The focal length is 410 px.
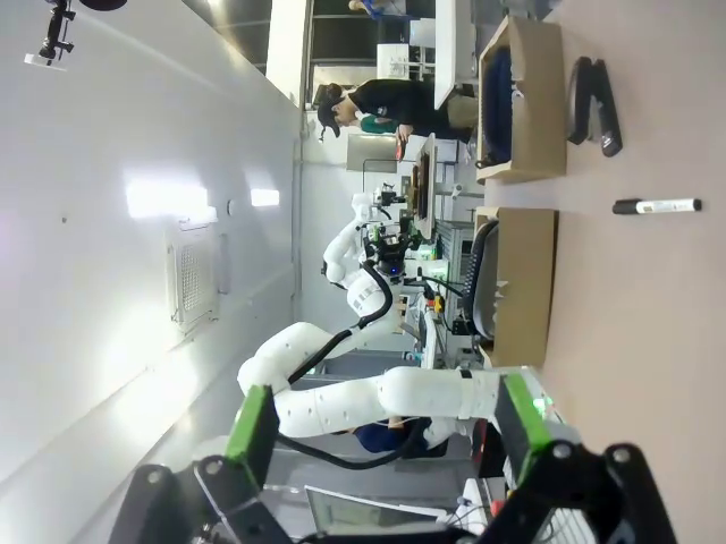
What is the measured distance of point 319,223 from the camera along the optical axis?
6.07m

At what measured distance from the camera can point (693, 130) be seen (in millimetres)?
244

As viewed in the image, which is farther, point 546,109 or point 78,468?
point 78,468

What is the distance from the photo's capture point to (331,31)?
18.827 ft

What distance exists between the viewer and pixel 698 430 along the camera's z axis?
22.9 cm

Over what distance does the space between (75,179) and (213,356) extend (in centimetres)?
208.3

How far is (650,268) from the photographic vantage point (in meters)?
0.32

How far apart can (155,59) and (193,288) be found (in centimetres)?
176.3

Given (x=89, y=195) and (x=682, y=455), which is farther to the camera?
(x=89, y=195)

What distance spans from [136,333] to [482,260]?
237.2 cm

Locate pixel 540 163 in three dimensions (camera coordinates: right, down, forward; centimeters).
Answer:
(24.6, -16.2, 51.7)

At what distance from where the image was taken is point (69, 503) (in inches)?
62.50

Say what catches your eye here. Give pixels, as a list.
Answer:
- stapler (594,104)

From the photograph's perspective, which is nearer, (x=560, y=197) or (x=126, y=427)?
(x=560, y=197)

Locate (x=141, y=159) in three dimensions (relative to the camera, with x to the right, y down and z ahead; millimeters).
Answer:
(-1433, -777, 2282)

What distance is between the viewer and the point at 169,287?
106.73 inches

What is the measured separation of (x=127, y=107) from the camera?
6.762ft

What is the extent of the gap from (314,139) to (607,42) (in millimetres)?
5911
